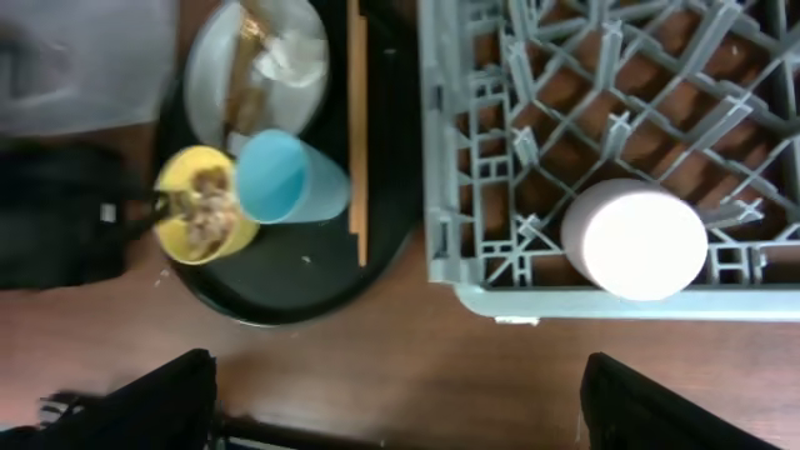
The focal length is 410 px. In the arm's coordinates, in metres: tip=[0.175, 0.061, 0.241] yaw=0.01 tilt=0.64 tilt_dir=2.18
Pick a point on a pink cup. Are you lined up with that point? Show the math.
Pink cup: pixel (631, 238)
Going straight down, the gripper lands at: (515, 296)
Offset right in the image ≈ 0.068 m
Offset up in the image ≈ 0.037 m
Image right, in the arm's axes = (cos(yaw), sin(yaw)) = (cos(0.01), sin(0.01)) = (1.000, 0.010)
Image up, in the arm's axes = (-sin(yaw), cos(yaw)) = (-0.010, 1.000)
Move = offset right · image right + offset up · image up = 0.068 · (1.000, 0.010) + 0.037 · (-0.010, 1.000) = (0.068, 0.038) m
Target = tip + move = (0.175, 0.061) + (0.068, 0.038) = (0.243, 0.099) m
Length of the move = √(0.068² + 0.038²) = 0.078 m
Lined up (within 0.02 m)? 0.078 ≥ 0.02, so no
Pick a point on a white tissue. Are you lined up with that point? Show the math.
White tissue: pixel (294, 46)
Going straight down, the gripper lands at: (515, 296)
Offset right in the image ≈ -0.198 m
Offset up in the image ≈ 0.229 m
Image right, in the arm's axes = (cos(yaw), sin(yaw)) = (cos(0.01), sin(0.01)) = (1.000, 0.010)
Image up, in the arm's axes = (-sin(yaw), cos(yaw)) = (-0.010, 1.000)
Move = offset right · image right + offset up · image up = -0.198 · (1.000, 0.010) + 0.229 · (-0.010, 1.000) = (-0.200, 0.227) m
Target = tip + move = (0.175, 0.061) + (-0.200, 0.227) = (-0.025, 0.288) m
Length of the move = √((-0.200)² + 0.227²) = 0.303 m
Lined up (within 0.02 m)? 0.303 ≥ 0.02, so no
